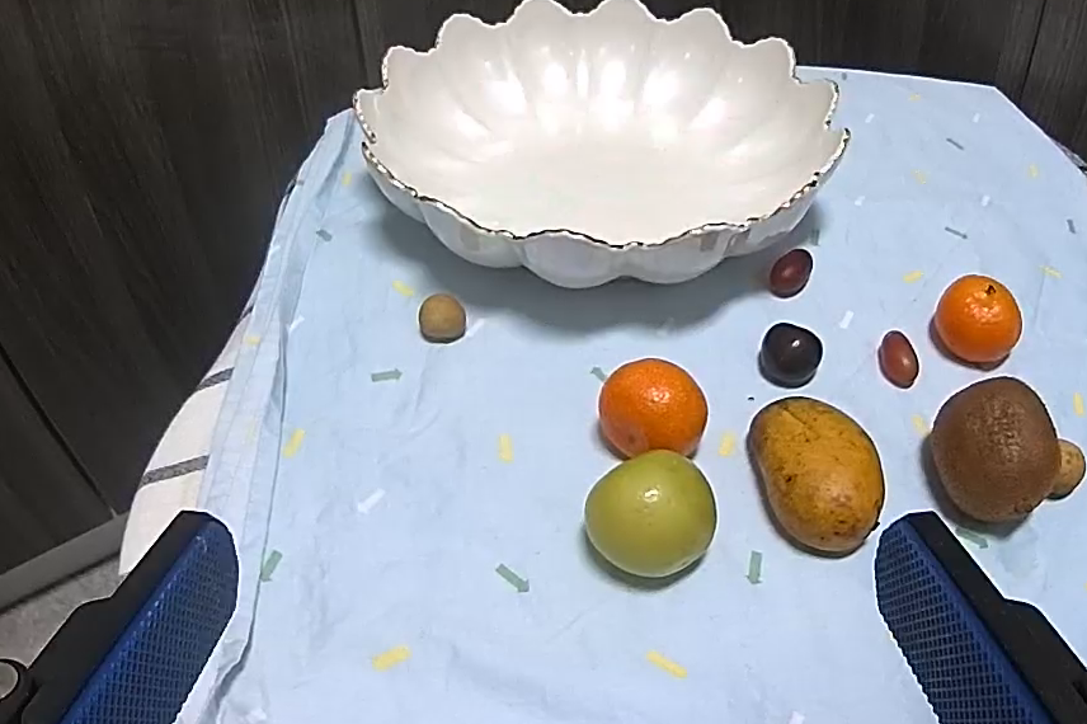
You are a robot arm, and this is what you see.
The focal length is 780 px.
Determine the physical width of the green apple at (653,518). About 0.047 m
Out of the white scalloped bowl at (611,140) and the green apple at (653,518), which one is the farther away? The white scalloped bowl
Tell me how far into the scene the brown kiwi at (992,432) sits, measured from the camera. About 0.275 m
